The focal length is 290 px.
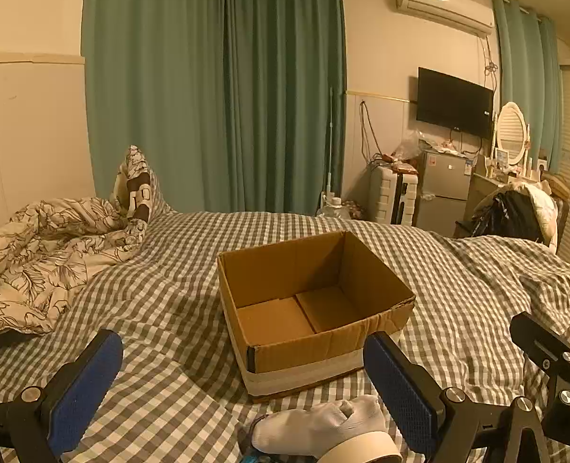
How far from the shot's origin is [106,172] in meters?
0.828

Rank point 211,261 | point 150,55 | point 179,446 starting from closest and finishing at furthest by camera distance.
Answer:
point 179,446 → point 211,261 → point 150,55

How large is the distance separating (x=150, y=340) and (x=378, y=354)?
338mm

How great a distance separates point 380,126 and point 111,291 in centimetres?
219.9

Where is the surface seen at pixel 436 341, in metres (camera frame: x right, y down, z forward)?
(0.236, 0.160, 0.379)

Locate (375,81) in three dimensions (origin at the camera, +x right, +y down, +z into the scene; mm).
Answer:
(740, -1171, 1997)

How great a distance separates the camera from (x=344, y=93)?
207.0 centimetres

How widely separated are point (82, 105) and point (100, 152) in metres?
0.187

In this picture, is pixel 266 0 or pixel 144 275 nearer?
pixel 144 275

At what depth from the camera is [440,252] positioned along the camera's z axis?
0.643 meters

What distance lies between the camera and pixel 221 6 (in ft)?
5.781

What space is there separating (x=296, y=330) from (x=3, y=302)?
469 millimetres

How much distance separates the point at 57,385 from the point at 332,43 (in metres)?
2.493

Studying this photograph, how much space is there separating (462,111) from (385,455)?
2471 millimetres

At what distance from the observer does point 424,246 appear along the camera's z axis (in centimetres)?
65.7

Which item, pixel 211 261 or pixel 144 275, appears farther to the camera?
pixel 211 261

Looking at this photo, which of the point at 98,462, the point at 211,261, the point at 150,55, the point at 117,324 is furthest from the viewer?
the point at 150,55

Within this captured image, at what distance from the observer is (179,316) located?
409 millimetres

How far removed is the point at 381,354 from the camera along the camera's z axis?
0.315ft

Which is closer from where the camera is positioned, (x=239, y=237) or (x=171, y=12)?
(x=239, y=237)

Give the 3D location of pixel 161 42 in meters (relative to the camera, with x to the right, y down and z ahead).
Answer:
(-0.524, -0.885, 1.045)

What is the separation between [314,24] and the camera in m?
1.904

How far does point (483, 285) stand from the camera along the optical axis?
0.517 m
